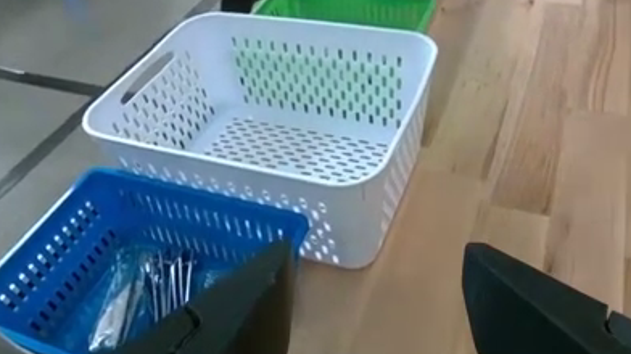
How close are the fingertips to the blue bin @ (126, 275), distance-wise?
26.5 centimetres.

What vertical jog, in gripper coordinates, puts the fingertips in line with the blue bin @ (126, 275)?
Down by 11.2 centimetres.

